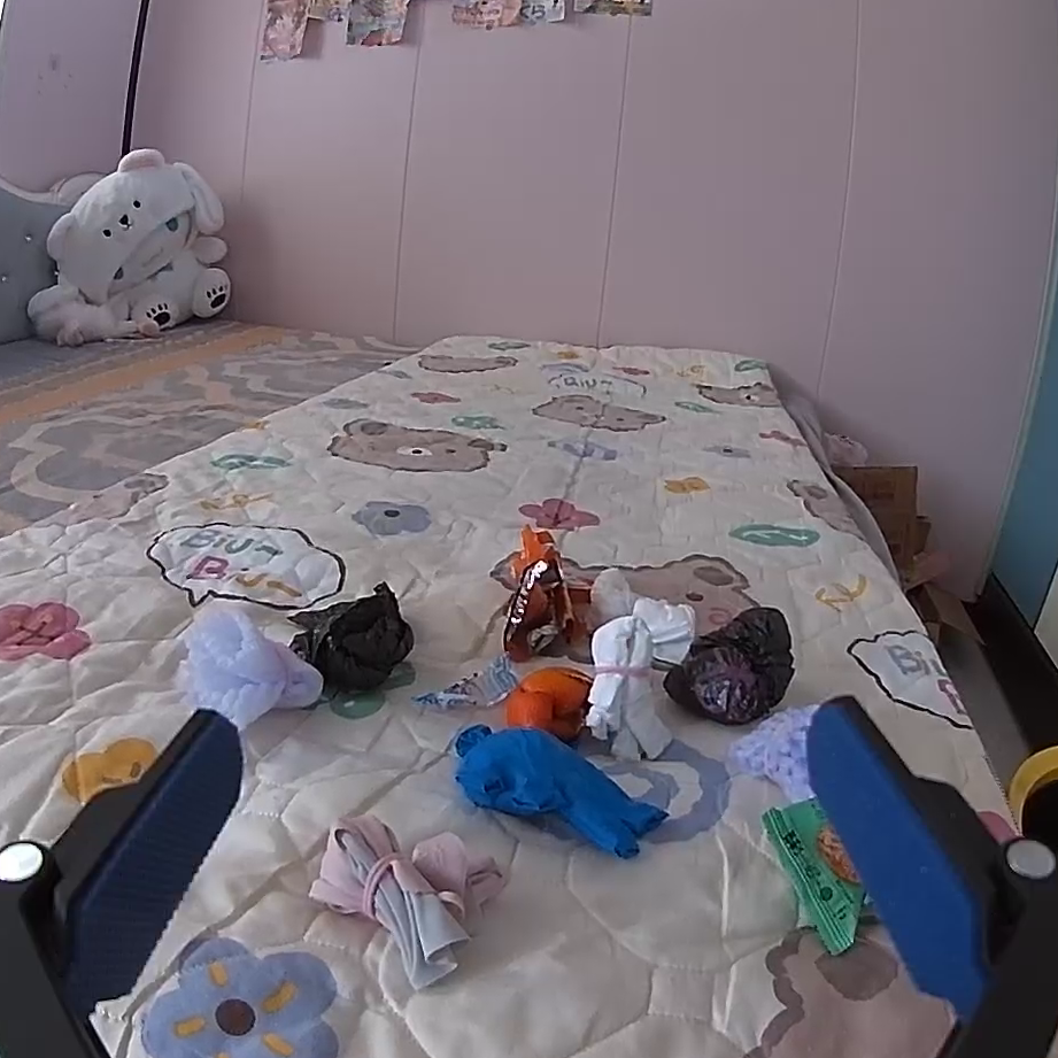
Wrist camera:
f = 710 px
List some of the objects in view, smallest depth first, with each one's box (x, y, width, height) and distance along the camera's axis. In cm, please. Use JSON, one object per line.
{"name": "pink and grey cloth", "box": [310, 817, 195, 172], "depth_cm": 24.1}
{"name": "green snack wrapper", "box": [763, 798, 102, 155], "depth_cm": 26.2}
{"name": "blue cloth", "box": [454, 726, 213, 132], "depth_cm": 32.1}
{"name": "white cloth", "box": [184, 607, 139, 124], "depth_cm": 34.9}
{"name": "white cloth", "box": [586, 612, 87, 147], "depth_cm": 38.7}
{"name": "black plastic bag", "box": [665, 607, 130, 119], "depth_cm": 40.9}
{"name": "black plastic bag", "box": [291, 582, 123, 111], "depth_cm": 41.4}
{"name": "white cloth", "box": [592, 569, 104, 96], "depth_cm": 48.7}
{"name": "cardboard box", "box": [836, 466, 88, 106], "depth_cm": 151.1}
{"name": "cardboard box", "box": [908, 584, 72, 60], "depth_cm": 155.0}
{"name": "white plush toy", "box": [28, 149, 203, 196], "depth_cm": 180.0}

